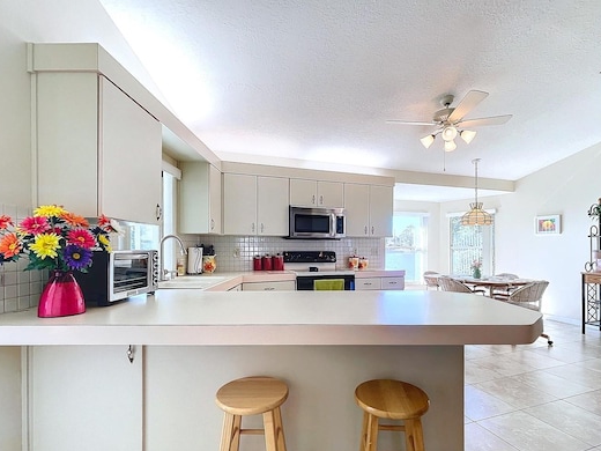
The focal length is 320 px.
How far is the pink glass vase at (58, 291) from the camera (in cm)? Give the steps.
Edge pixels: (37, 306), (85, 306)
Actual size ≈ 18.6 cm
Apparent size = 85 − 37 = 48 px
Depth = focal length × actual size / apparent size = 320 × 18.6 / 48 = 124.0 cm
